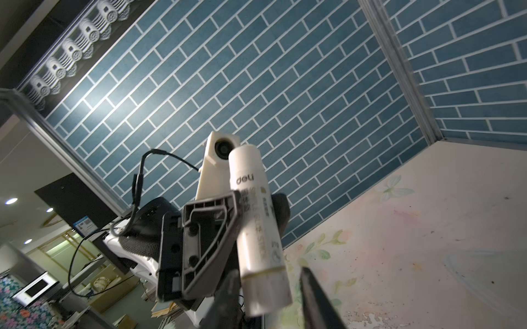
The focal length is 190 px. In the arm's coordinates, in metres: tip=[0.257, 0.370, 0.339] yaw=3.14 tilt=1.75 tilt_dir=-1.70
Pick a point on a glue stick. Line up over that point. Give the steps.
Glue stick: at (250, 199)
Going straight down, the gripper lands at: (266, 278)
Offset right in the picture ≈ 0.010 m (as if seen from straight overhead; perspective puts the point's pixel left of the landing spot)
Offset up in the picture ≈ 0.024 m
Picture right, in the arm's axes = (cos(yaw), sin(yaw)) = (cos(3.14), sin(3.14)) = (-1.000, 0.002)
Picture up, in the arm's axes = (-sin(yaw), cos(yaw)) = (-0.002, -1.000)
Move = offset right * picture right + offset up * picture up = 0.010 * (-1.000, 0.002) + 0.024 * (-0.002, -1.000) = (-0.010, -0.024) m
Target = tip + move = (0.257, 0.370) + (-0.010, -0.024) = (0.247, 0.346) m
Distance to move = sqrt((-0.010)^2 + (-0.024)^2) = 0.026 m
Lined up already (within 0.02 m)? 0.026 >= 0.02, so no
